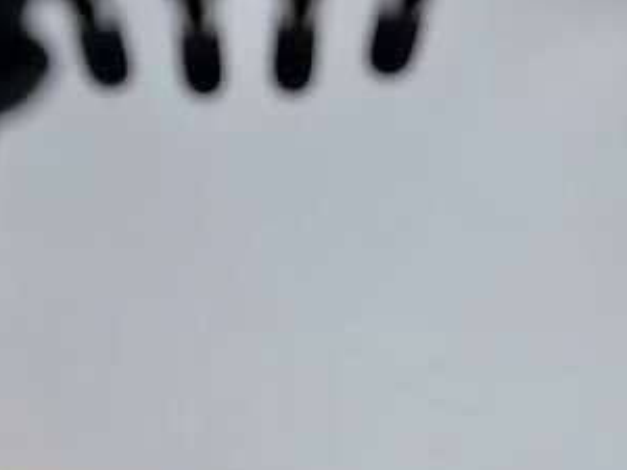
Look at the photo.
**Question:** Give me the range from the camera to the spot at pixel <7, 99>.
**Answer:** Around 2.4 in.

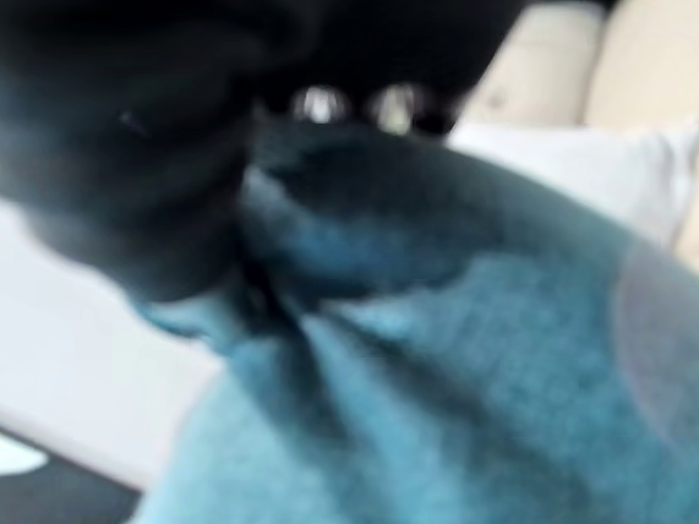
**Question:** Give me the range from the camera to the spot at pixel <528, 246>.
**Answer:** Around 2.9 in.

